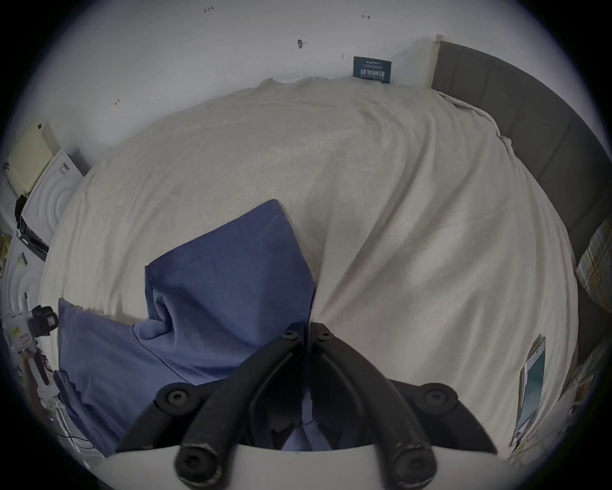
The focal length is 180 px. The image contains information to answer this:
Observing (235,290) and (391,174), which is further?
(391,174)

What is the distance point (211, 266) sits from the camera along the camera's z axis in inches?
6.15

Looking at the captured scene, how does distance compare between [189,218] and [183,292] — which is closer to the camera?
[183,292]

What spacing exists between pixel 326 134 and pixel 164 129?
1.814ft

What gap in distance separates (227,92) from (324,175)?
2.562 feet

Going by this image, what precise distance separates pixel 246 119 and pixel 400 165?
309 millimetres

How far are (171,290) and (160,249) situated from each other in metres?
0.059

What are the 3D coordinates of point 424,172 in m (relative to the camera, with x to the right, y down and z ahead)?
(0.148, -0.091, 0.184)

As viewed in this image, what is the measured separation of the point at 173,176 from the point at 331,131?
0.267 metres

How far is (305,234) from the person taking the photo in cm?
16.4

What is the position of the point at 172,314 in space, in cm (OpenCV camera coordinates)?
(-12.4, 6.4, 13.1)

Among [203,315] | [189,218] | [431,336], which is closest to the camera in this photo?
[431,336]

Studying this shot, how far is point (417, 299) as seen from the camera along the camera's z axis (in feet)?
0.429

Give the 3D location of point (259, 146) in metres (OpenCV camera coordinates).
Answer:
(-0.070, -0.148, 0.241)

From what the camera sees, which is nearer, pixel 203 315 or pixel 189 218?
pixel 203 315

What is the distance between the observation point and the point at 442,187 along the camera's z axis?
0.171 metres

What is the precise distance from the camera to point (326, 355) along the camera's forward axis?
0.071 m

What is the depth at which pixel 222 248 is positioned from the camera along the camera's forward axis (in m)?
0.164

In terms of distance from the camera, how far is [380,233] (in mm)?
157

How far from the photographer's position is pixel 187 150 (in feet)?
0.887

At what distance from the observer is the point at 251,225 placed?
17.2cm

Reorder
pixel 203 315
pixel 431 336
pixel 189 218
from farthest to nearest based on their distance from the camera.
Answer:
1. pixel 189 218
2. pixel 203 315
3. pixel 431 336

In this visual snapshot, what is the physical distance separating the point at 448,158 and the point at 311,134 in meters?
0.215
